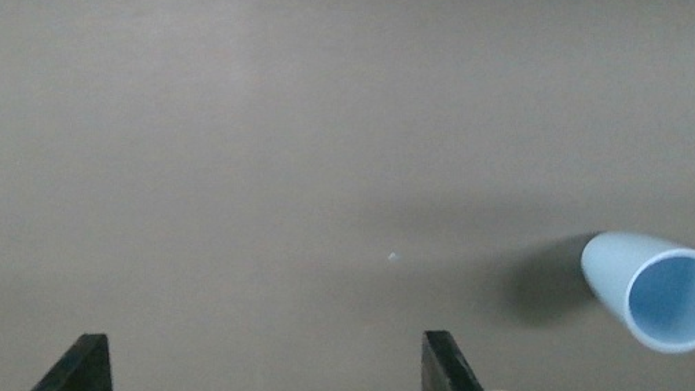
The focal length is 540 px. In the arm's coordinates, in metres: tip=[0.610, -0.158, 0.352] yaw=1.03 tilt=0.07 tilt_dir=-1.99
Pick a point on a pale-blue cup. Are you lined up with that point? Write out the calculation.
Pale-blue cup: pixel (675, 315)
Spot straight below the gripper: (318, 193)
Gap right in the image ~ 0.301 m
Gap up in the image ~ -0.098 m
Image right, in the arm's axes = (cos(yaw), sin(yaw)) = (cos(1.03), sin(1.03)) = (0.515, 0.857)
Image up, in the arm's axes = (-sin(yaw), cos(yaw)) = (-0.857, 0.515)
Move = gap right * image right + gap up * image up = 0.301 * (0.515, 0.857) + (-0.098) * (-0.857, 0.515) = (0.239, 0.207) m
Goal = tip + move = (0.610, -0.158) + (0.239, 0.207) = (0.849, 0.049) m
Length of the move = sqrt(0.239**2 + 0.207**2) = 0.316 m
Lined up (within 0.02 m)? 0.316 >= 0.02, so no
